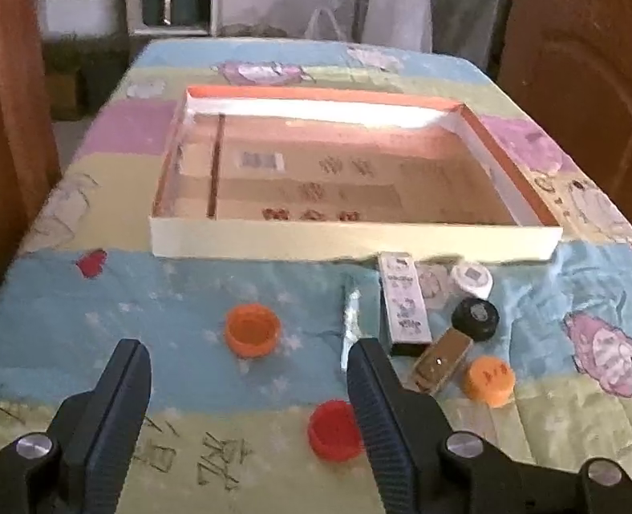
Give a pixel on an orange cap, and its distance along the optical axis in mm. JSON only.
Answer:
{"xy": [253, 330], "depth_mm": 269}

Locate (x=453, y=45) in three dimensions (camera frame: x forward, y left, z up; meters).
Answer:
(1.653, -0.528, 0.765)

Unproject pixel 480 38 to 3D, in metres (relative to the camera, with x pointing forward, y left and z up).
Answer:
(1.439, -0.559, 0.696)

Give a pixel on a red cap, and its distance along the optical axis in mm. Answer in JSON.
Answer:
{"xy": [334, 429], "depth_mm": 230}

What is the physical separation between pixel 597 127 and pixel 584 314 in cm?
67.2

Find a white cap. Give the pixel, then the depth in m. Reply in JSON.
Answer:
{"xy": [470, 278], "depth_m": 0.320}

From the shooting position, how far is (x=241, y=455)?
0.219 meters

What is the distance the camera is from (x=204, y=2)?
5.449 ft

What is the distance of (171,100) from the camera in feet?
1.669

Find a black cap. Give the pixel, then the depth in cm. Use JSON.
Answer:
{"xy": [476, 318], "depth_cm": 29.3}

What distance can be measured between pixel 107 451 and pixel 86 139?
41.9cm

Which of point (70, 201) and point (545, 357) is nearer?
point (545, 357)

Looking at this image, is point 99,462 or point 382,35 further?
point 382,35

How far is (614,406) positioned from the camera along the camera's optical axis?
26.0 cm

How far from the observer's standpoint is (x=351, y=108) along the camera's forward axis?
19.53 inches

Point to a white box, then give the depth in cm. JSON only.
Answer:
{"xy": [406, 305], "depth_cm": 29.7}

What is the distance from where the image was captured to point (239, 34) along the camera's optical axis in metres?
1.978

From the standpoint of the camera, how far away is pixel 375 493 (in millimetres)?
213

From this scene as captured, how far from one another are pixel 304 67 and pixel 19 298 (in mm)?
494

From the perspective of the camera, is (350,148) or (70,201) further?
(350,148)

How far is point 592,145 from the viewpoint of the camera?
840mm

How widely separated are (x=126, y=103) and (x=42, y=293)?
297 mm

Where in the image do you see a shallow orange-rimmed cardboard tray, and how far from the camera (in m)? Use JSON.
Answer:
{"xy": [354, 240], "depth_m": 0.323}
